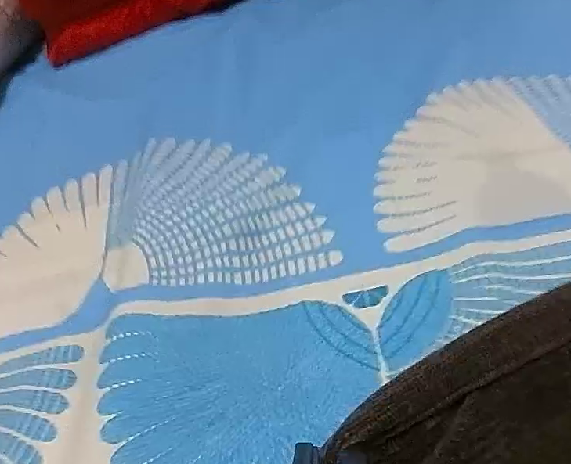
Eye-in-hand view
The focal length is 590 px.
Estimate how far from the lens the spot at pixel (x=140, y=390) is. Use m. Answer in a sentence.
The distance from the camera to the spot at pixel (x=140, y=390) is 0.27m.

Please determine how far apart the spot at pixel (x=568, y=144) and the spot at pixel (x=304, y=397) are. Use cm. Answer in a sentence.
The estimated distance from the spot at pixel (x=304, y=397) to the spot at pixel (x=568, y=144) is 24cm.

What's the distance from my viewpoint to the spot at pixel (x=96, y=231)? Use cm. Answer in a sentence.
The camera sees the spot at pixel (x=96, y=231) at a depth of 38cm.

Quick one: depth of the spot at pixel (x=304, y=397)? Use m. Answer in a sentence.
The distance from the camera to the spot at pixel (x=304, y=397) is 0.25m.

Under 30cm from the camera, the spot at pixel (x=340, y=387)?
yes

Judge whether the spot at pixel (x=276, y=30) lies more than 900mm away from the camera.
no

